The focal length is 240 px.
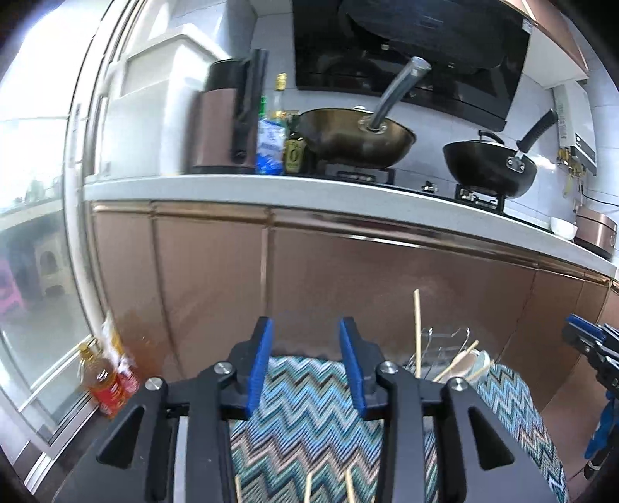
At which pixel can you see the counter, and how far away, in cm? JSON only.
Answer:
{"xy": [271, 190], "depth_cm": 35.1}

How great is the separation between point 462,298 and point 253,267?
38.8cm

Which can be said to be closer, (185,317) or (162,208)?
(162,208)

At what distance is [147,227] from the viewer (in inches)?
16.28

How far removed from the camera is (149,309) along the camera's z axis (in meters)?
0.489

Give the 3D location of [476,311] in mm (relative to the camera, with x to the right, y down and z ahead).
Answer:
(335, 101, 372)

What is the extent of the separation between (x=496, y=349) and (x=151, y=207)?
0.824 m

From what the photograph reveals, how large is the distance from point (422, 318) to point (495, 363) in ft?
0.972

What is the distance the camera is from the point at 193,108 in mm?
396

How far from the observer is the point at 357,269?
37.9 cm

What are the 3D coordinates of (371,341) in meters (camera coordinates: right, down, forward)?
(0.125, 0.153, 0.423)

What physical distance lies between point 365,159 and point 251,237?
1.185ft

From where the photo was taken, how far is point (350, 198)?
1.109ft

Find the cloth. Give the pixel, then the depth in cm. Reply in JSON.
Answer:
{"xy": [305, 410], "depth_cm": 32.6}

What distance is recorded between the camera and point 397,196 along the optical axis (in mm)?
326

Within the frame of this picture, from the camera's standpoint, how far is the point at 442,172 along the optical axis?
0.797 metres

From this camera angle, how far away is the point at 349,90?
723 millimetres

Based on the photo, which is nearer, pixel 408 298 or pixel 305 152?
pixel 408 298

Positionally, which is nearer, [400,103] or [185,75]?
[185,75]

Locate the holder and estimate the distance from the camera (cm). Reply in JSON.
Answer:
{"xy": [445, 356], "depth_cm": 41.6}
